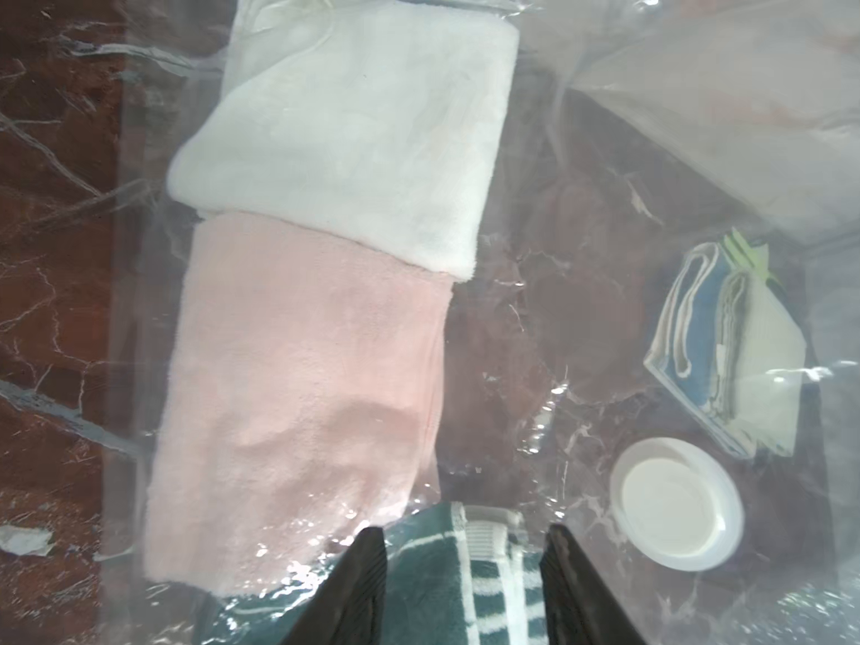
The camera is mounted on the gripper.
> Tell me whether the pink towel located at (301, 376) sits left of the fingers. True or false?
true
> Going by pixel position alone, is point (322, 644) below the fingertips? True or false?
true
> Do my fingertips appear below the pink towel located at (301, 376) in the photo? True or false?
true
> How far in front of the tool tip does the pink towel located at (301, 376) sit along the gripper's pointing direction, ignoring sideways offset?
101 millimeters
